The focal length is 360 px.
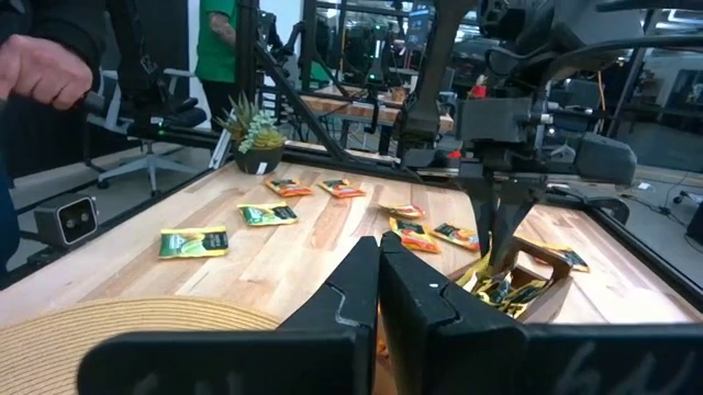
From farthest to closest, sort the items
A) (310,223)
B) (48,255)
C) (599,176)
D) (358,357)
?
(310,223)
(48,255)
(599,176)
(358,357)

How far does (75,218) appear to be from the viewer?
0.383 m

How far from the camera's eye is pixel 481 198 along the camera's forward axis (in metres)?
0.325

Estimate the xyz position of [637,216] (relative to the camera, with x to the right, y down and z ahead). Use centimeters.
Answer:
(267.6, 19.3, 328.2)

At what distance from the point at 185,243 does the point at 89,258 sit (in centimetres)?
9.5

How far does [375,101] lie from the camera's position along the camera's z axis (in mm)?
1705

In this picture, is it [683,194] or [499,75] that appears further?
[683,194]

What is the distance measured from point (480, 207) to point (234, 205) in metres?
0.369

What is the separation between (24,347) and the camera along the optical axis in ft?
0.886

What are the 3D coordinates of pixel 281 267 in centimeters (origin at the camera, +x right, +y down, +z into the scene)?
(-7.8, 8.2, 41.4)

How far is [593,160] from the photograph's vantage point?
27.0 cm

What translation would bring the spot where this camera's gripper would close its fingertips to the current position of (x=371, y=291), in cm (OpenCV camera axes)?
(-0.6, 0.1, -3.8)

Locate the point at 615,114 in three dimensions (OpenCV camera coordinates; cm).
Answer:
(291.2, -88.9, 386.6)

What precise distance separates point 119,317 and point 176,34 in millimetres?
3352

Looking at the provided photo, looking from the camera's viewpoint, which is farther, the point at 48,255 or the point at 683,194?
the point at 683,194

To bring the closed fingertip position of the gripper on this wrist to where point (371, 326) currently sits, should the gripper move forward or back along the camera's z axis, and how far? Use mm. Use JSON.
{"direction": "back", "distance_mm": 50}

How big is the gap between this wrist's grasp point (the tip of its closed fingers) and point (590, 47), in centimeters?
25.3

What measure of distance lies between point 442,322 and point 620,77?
4860mm

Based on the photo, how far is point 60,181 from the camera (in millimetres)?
2479

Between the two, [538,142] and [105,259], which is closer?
[538,142]

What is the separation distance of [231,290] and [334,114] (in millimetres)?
1453

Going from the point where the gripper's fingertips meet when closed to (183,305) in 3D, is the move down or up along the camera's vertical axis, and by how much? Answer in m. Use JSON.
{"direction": "down", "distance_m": 0.084}

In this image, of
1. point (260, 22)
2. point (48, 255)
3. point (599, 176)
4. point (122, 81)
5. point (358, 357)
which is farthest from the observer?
point (122, 81)

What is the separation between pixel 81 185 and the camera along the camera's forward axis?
243.9cm

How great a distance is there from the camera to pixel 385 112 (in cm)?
163.4

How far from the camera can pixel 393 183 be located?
28.92 inches

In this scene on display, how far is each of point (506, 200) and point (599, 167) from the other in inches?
2.84
